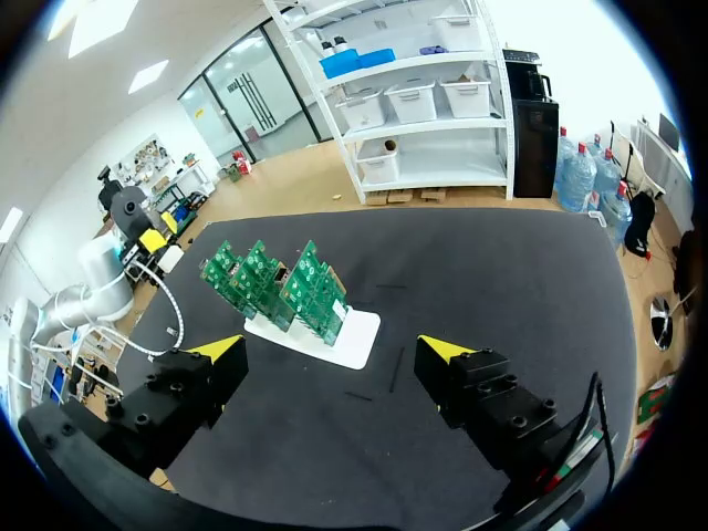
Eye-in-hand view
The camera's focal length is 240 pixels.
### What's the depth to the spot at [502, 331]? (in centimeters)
22.0 cm

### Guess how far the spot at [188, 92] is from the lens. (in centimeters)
289.4 cm

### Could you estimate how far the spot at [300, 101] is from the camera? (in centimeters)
276.1 cm

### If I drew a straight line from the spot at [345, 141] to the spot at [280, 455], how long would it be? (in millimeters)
1556 mm

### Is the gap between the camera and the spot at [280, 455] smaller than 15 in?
yes

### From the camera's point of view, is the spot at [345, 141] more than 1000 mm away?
yes

